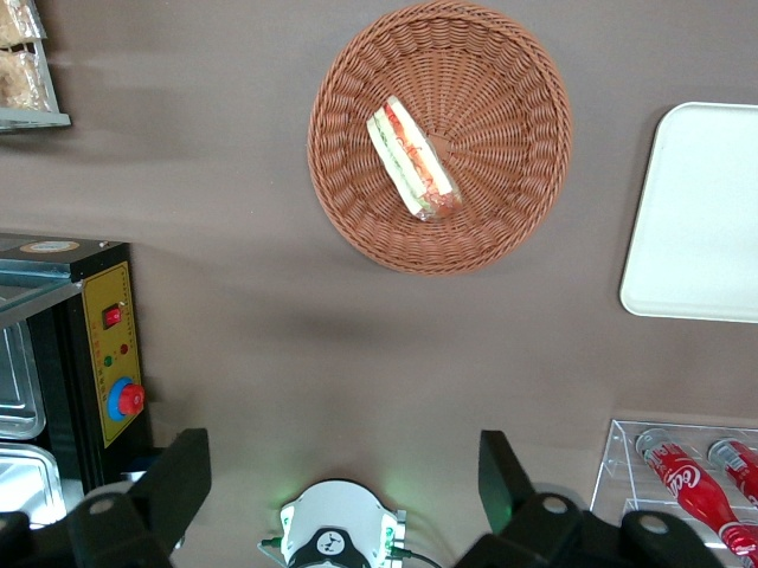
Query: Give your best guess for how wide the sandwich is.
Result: Approx. 2.1 inches.
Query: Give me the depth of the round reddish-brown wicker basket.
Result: Approx. 21.4 inches.
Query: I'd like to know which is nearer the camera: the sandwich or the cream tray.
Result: The sandwich.
